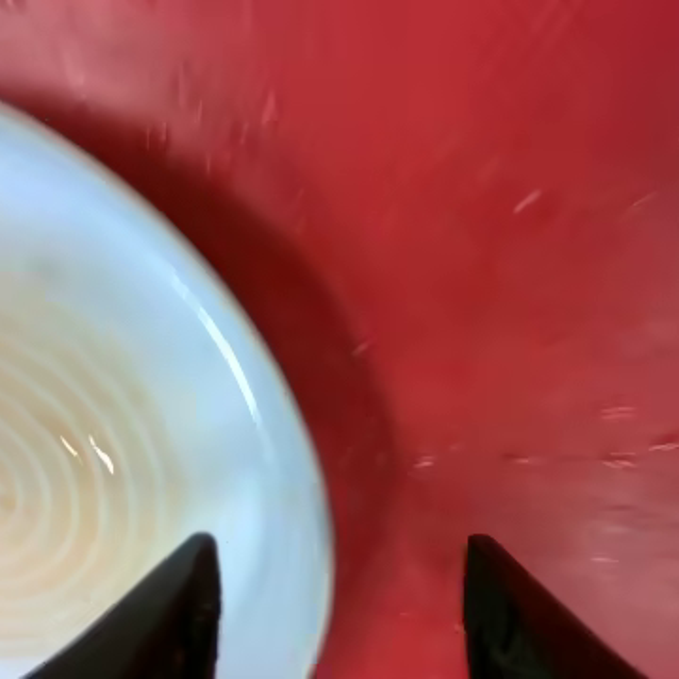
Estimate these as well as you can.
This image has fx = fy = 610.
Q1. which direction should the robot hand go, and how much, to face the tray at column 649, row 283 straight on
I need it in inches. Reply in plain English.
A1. I'd say 2.3 in right and 1.3 in up.

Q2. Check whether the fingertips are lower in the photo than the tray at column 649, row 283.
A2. Yes.

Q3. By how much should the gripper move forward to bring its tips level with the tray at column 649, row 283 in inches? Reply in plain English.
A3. 1.5 in along the approach axis.

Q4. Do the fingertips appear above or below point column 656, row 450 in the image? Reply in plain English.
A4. In the image, the fingertips are below point column 656, row 450.

